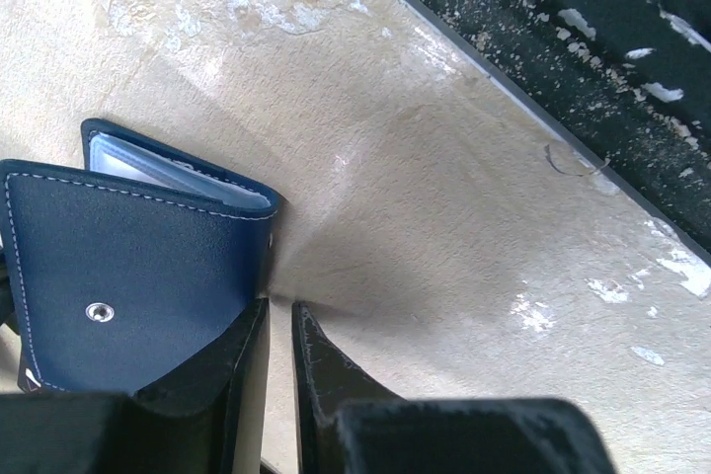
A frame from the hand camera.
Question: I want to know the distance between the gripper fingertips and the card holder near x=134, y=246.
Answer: 5.3 centimetres

